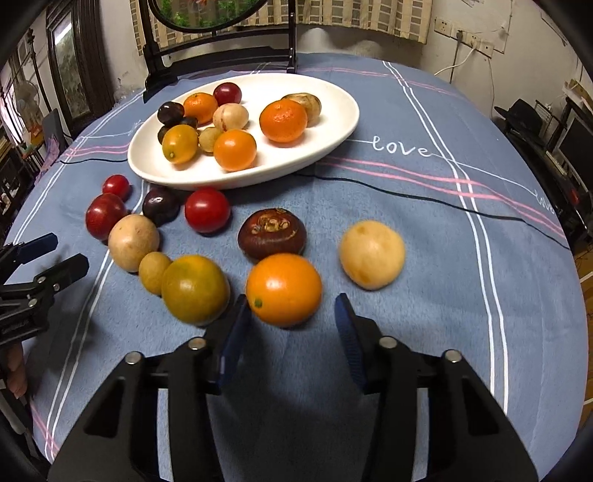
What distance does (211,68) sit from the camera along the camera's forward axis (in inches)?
15.14

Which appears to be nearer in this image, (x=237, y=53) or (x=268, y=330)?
(x=268, y=330)

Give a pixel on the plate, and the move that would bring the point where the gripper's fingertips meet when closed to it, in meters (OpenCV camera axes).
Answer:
(333, 141), offset (0.029, -0.113, 0.030)

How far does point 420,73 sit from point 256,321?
635mm

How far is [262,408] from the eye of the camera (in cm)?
9.4

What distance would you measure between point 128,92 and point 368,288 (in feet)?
5.621

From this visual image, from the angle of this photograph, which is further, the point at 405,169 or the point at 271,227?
the point at 405,169

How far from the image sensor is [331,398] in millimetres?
98

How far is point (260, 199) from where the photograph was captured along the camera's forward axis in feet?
0.567

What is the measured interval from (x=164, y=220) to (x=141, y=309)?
2.84 inches

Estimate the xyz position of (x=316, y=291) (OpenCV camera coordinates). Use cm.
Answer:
(1.1, 2.3, 10.4)

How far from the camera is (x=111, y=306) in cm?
12.4

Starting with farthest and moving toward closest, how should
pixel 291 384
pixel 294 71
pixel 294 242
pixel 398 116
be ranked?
pixel 294 71, pixel 398 116, pixel 294 242, pixel 291 384

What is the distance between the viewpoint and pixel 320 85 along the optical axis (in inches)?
9.79

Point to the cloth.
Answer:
[426,278]

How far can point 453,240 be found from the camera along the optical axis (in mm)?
146

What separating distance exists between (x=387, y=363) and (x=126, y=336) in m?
0.154

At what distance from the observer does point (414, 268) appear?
13.6 cm

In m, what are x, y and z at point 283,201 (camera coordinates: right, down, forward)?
(-0.008, -0.031, 0.171)
